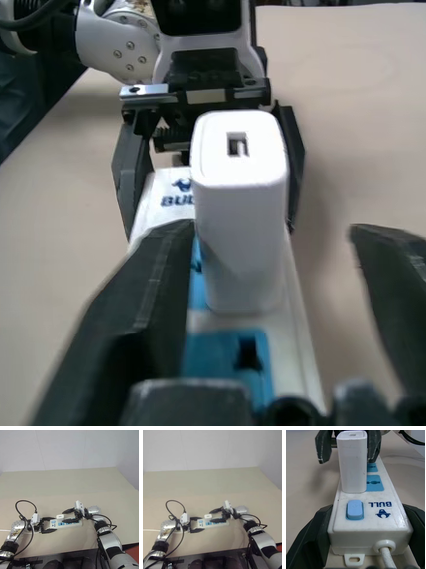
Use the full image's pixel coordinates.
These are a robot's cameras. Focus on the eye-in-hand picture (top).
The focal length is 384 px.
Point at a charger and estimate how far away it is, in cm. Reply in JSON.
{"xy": [234, 194], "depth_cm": 9.6}
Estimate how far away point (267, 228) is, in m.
0.100
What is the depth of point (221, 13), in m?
0.178
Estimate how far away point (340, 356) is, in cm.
13.4
